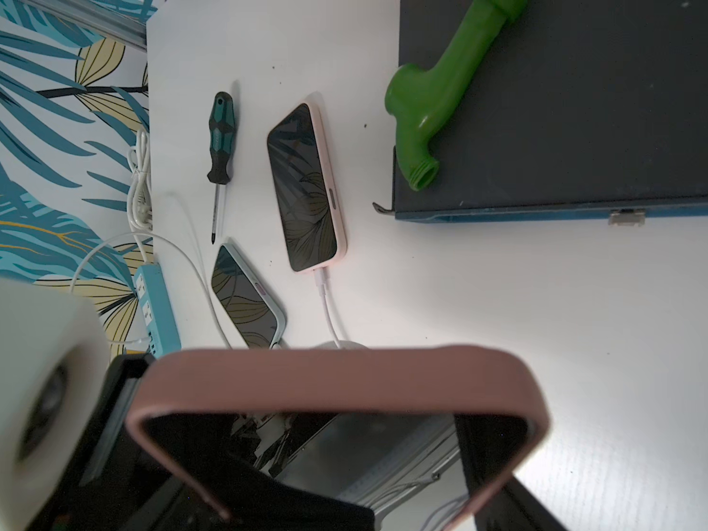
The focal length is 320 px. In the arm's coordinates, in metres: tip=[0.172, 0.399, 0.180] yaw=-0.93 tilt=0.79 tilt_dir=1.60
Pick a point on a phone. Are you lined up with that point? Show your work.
Phone: at (298, 156)
Where the gripper would land if lowered vertically: (497, 353)
Error right in the image ≈ -0.186 m
Error up in the image ≈ 0.159 m
Image right, in the arm's axes = (cos(yaw), sin(yaw)) = (cos(-0.93), sin(-0.93)) = (0.598, -0.802)
Image up, in the arm's axes = (-sin(yaw), cos(yaw)) = (0.802, 0.598)
Move = error right × image right + error up × image up = -0.186 × (0.598, -0.802) + 0.159 × (0.802, 0.598) = (0.016, 0.244) m
Target = tip + move = (0.172, 0.399) + (0.016, 0.244) = (0.188, 0.643) m
Distance to move = √(0.016² + 0.244²) = 0.245 m
Lined up (within 0.02 m)? 0.245 ≥ 0.02, so no
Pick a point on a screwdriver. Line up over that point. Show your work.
Screwdriver: at (222, 124)
Where the gripper would land if lowered vertically: (497, 353)
Error right in the image ≈ -0.306 m
Error up in the image ≈ 0.215 m
Image right, in the arm's axes = (cos(yaw), sin(yaw)) = (cos(-0.93), sin(-0.93)) = (0.598, -0.802)
Image up, in the arm's axes = (-sin(yaw), cos(yaw)) = (0.802, 0.598)
Move = error right × image right + error up × image up = -0.306 × (0.598, -0.802) + 0.215 × (0.802, 0.598) = (-0.011, 0.374) m
Target = tip + move = (0.172, 0.399) + (-0.011, 0.374) = (0.161, 0.773) m
Distance to move = √((-0.011)² + 0.374²) = 0.374 m
Lined up to begin with (within 0.02 m)? 0.374 ≥ 0.02, so no
